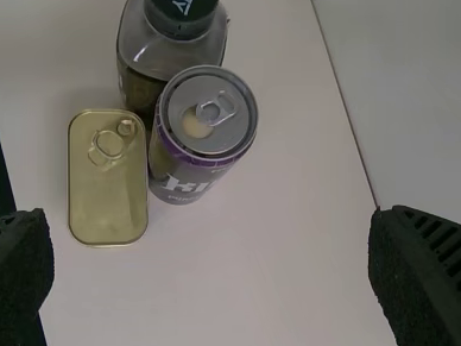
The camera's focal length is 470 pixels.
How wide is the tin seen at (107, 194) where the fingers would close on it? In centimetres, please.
5.5
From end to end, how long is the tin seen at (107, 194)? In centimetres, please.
10.0
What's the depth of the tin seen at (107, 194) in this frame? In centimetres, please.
33.6
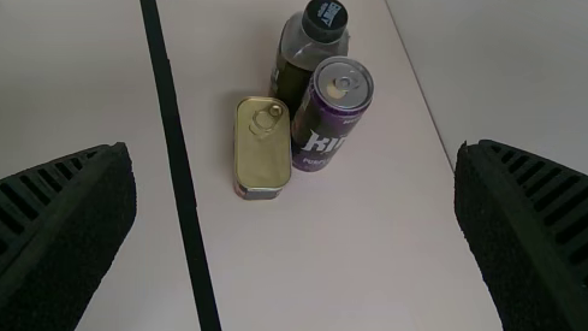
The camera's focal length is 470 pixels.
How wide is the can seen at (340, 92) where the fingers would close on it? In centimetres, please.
5.1
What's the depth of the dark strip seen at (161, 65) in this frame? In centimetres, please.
54.1
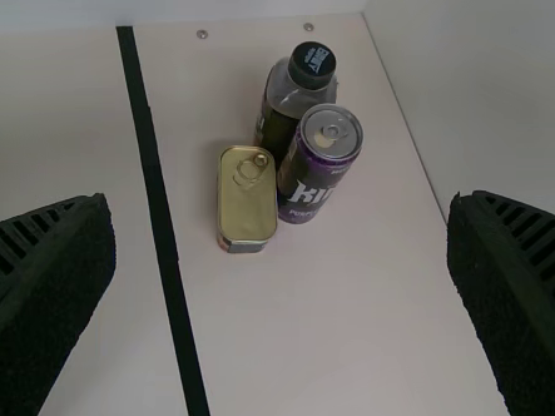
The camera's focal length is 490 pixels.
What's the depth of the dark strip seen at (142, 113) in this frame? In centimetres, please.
54.1
